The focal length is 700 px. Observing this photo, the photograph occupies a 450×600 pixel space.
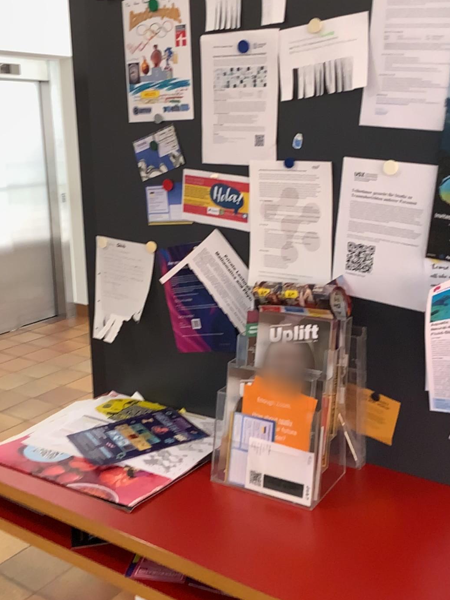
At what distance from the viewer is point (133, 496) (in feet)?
4.75

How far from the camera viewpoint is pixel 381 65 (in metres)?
1.37

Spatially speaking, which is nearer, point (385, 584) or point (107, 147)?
point (385, 584)

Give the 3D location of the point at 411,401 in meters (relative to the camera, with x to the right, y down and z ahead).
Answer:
(0.39, 0.21, 1.49)

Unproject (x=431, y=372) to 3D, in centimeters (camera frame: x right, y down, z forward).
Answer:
(42, 15, 145)

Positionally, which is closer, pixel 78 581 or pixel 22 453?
pixel 22 453

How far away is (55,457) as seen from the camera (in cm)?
160

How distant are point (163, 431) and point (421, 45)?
41.5 inches

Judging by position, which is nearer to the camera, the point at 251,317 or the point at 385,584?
the point at 385,584

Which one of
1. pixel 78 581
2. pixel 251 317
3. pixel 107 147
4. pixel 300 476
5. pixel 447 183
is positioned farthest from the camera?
pixel 78 581

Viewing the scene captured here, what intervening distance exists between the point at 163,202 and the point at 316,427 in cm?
70

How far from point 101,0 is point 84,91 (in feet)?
0.79

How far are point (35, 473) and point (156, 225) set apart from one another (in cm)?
67

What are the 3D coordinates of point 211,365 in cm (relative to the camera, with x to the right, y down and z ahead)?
(-3, 17, 179)

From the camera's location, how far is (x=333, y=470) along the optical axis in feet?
5.00

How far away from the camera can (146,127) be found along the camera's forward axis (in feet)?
5.77

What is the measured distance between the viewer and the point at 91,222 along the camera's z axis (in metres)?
1.91

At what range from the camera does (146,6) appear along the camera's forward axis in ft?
5.49

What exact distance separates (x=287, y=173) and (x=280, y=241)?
0.52 feet

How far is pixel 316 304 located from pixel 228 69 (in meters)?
0.58

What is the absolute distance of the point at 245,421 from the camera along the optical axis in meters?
1.50

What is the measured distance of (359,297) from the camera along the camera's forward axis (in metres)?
1.52

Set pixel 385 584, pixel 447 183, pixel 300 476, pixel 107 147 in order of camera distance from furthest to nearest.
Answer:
pixel 107 147, pixel 300 476, pixel 447 183, pixel 385 584
